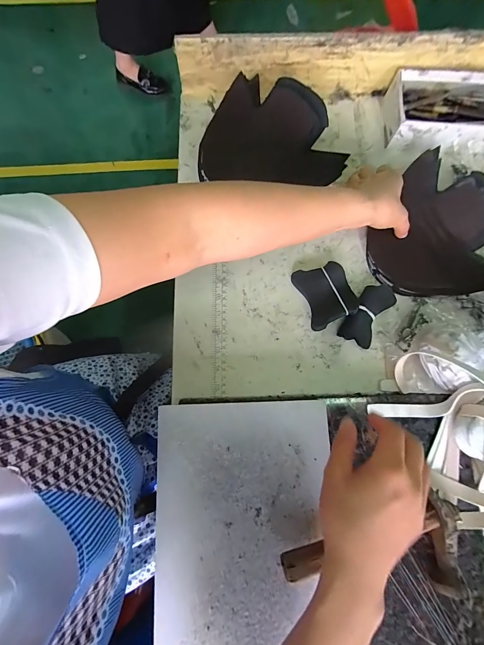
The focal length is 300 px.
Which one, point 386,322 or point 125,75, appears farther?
point 125,75

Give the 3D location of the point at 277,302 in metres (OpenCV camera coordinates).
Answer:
(0.050, -0.028, 0.429)

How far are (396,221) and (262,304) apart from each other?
198 millimetres

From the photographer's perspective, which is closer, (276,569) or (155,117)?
(276,569)

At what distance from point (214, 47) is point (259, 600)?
694mm

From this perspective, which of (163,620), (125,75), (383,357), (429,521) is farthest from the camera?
(125,75)

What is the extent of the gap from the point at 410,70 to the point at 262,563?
2.248ft

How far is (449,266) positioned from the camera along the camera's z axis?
0.42 metres

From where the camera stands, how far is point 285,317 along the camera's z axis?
425 mm

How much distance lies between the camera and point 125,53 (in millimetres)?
1229

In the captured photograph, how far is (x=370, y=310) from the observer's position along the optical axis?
41.3 cm

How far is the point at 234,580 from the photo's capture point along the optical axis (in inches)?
12.44

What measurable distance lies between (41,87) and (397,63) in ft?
5.83

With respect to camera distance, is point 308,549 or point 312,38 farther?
point 312,38

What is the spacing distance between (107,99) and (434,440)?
1.85 metres

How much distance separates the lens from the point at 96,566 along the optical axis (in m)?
0.20

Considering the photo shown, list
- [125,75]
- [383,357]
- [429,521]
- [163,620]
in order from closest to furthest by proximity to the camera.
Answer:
[163,620], [429,521], [383,357], [125,75]

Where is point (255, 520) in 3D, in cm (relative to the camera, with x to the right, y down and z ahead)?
(1.4, 21.6, 32.7)

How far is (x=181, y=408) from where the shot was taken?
0.35m

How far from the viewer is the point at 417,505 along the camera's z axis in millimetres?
249

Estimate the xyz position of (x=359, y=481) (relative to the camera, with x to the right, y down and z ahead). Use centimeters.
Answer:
(10.0, 13.7, 25.8)

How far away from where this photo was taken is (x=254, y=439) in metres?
0.34

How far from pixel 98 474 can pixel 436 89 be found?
2.207 ft
